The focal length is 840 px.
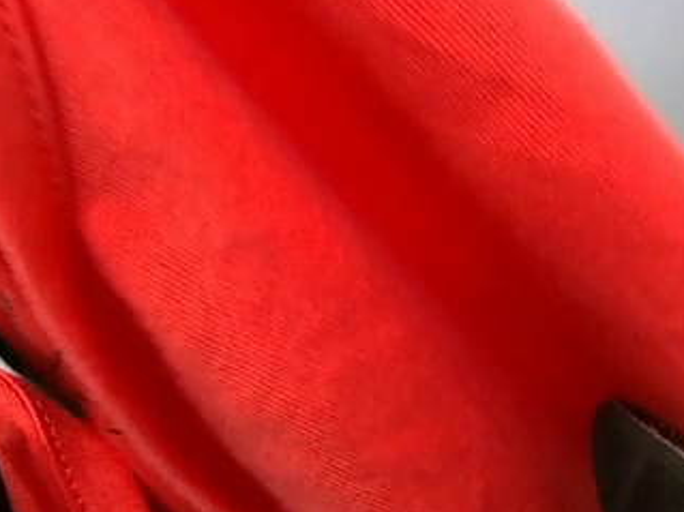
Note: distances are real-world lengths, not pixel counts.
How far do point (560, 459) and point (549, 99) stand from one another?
0.209ft

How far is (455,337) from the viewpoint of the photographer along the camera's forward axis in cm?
13.1

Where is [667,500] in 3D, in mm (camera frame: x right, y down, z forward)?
(45, 34, 114)

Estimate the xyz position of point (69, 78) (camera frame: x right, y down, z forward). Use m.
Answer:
(-0.036, -0.023, 0.112)

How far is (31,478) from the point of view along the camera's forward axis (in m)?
0.123

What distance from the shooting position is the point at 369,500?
127 mm

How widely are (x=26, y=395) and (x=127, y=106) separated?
0.153 feet

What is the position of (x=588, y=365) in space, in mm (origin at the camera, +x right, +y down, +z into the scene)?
(39, 17, 130)

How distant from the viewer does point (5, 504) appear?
115 mm

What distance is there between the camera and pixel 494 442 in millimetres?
135

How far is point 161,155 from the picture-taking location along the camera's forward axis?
0.115m

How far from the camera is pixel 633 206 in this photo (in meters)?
0.111

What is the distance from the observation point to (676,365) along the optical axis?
0.390 feet

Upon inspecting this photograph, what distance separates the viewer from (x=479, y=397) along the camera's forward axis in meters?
0.134
